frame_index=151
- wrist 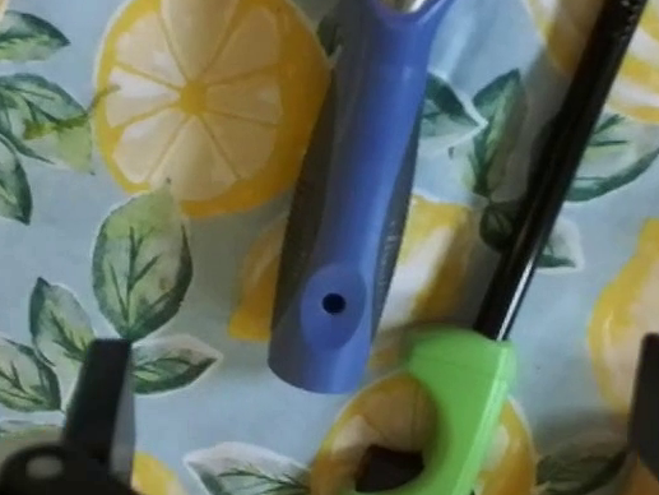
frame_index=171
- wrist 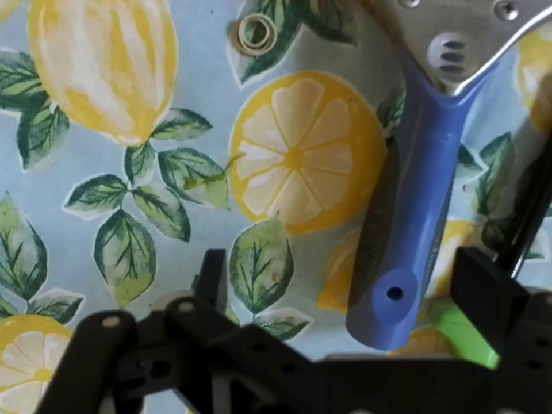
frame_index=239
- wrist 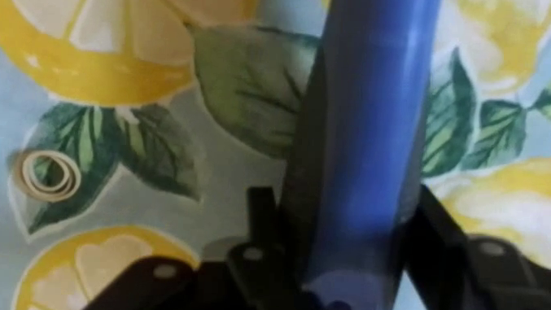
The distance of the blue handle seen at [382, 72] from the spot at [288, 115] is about 1.9 in.
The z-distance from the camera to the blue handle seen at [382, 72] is 5.1 in.
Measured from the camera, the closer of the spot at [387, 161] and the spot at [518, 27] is the spot at [387, 161].
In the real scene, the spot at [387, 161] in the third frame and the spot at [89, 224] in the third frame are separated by 3.8 in, point to point.
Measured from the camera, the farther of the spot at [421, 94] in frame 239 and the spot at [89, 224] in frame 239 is the spot at [89, 224] in frame 239.
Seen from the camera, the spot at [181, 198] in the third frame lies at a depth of 7.1 in.
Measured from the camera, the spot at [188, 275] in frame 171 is 8.8 in away.
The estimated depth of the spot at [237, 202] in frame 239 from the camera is 7.1 in.
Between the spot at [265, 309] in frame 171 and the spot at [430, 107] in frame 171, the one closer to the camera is the spot at [430, 107] in frame 171.
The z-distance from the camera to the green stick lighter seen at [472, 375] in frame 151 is 12.1 in.
